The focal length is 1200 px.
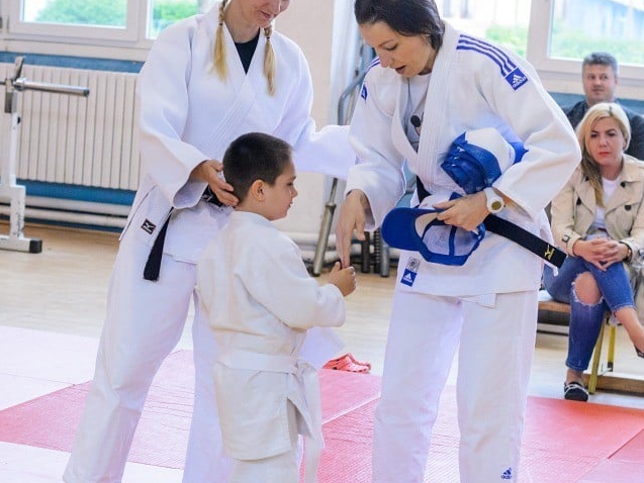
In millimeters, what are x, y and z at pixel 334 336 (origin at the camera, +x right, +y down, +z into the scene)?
(25, 198, 2489)

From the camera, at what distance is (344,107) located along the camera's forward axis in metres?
7.25

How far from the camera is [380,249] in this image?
7204 millimetres

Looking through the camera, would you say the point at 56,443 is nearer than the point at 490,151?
No

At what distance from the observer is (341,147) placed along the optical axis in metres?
2.88

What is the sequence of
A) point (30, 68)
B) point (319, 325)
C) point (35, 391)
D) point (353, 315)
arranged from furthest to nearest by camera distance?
1. point (30, 68)
2. point (353, 315)
3. point (35, 391)
4. point (319, 325)

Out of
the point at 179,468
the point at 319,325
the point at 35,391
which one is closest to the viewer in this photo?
the point at 319,325

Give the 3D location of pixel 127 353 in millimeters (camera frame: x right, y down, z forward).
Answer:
(-430, 248, 2646)

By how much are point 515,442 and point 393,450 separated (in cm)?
28

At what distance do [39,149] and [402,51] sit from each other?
5924mm

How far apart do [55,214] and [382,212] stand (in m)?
5.80

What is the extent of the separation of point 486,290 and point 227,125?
0.69 metres

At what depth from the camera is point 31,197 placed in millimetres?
8178

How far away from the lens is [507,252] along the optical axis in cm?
251

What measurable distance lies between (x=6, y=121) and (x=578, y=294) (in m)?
4.04

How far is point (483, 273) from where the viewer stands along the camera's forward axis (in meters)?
2.52

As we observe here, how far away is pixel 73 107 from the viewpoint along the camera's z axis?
7928mm

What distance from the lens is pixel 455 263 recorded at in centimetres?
251

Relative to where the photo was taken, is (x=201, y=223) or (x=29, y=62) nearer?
(x=201, y=223)

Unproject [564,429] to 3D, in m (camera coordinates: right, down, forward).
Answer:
(0.81, 0.63, 4.03)

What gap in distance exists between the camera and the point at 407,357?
8.54 ft

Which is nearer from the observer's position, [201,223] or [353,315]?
[201,223]

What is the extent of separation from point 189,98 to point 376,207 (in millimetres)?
492
